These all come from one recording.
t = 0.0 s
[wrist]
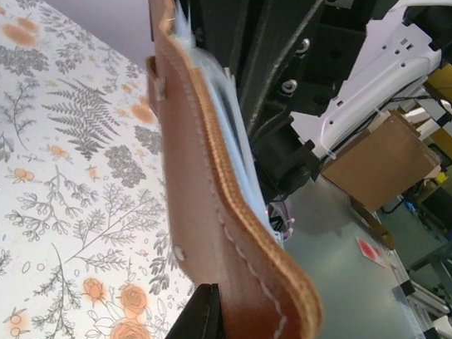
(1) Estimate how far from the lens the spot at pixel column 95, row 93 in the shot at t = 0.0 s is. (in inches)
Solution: 20.5
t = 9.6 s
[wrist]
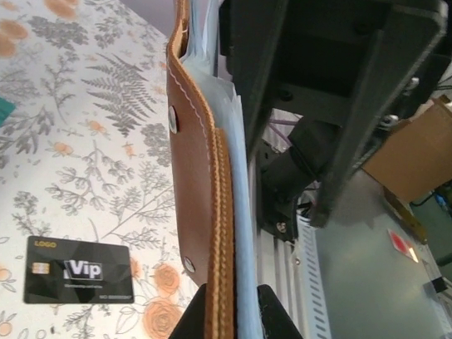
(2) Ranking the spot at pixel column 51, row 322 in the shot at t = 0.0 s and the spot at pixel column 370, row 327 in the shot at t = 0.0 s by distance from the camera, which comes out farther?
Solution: spot at pixel column 370, row 327 in the shot at t = 0.0 s
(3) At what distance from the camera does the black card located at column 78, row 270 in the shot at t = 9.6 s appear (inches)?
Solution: 11.2
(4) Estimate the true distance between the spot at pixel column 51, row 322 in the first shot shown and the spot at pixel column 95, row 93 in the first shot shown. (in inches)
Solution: 13.4
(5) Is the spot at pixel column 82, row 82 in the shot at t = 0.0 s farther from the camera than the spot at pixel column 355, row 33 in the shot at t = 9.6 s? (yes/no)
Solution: yes
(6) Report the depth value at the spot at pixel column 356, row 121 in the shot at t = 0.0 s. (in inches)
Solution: 18.3
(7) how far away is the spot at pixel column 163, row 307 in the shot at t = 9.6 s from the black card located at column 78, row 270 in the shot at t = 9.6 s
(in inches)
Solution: 3.2
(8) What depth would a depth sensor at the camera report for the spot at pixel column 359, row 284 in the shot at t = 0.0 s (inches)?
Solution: 25.9
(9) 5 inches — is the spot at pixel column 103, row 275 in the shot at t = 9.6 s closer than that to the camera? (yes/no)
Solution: no
